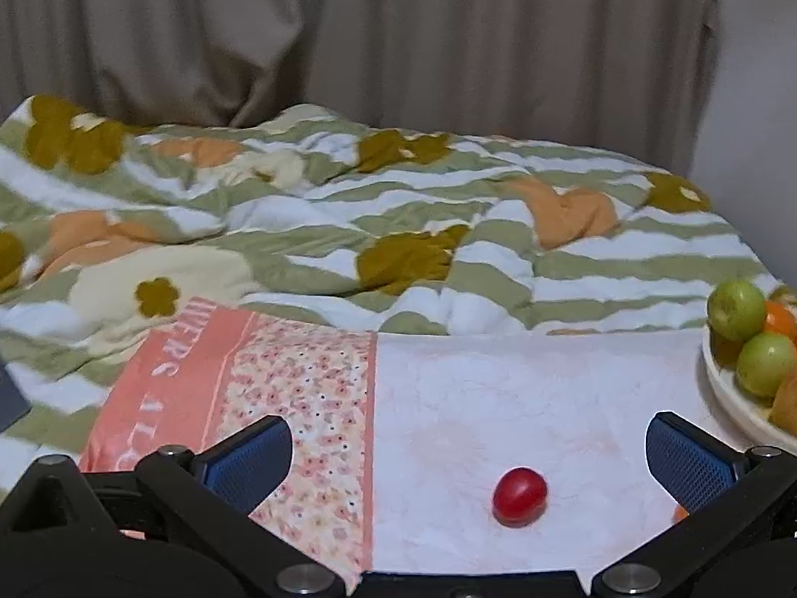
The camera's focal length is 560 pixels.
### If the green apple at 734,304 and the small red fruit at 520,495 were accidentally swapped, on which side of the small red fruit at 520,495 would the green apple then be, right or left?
left

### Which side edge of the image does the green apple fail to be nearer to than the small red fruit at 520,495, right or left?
left

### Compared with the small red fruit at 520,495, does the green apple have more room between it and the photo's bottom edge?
yes

